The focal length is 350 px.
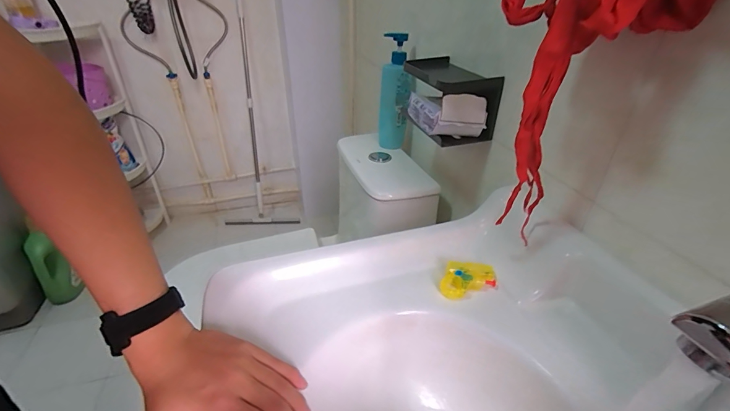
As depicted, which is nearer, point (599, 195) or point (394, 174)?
point (599, 195)

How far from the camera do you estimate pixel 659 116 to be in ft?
1.167

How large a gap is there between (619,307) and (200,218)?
83.07 inches

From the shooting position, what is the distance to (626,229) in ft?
1.320

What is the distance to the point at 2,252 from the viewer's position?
4.300 ft

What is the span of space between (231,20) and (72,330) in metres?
1.468

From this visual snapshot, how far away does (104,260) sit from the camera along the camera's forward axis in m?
0.300

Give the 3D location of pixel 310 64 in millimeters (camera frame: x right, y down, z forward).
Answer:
(-263, -676, 1670)

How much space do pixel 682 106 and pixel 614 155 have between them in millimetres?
87

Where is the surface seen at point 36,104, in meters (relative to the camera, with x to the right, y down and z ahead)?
(-0.243, -0.074, 0.257)

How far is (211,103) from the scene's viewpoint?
1.766m

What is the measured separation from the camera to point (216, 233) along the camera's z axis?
1916 mm

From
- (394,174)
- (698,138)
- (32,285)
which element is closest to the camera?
(698,138)

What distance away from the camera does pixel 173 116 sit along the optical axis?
173.1 cm

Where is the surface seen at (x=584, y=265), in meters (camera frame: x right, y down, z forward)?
(0.277, 0.075, 0.438)

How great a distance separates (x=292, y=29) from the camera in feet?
5.310

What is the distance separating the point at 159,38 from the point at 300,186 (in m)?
0.966

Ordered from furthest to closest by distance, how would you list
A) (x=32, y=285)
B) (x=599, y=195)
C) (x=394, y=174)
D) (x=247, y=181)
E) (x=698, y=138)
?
(x=247, y=181) > (x=32, y=285) > (x=394, y=174) > (x=599, y=195) > (x=698, y=138)

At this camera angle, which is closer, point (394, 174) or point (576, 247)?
point (576, 247)

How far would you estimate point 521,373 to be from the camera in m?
0.404

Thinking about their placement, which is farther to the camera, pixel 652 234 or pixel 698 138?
pixel 652 234

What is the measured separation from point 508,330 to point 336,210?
1607 millimetres

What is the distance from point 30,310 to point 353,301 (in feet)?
5.473
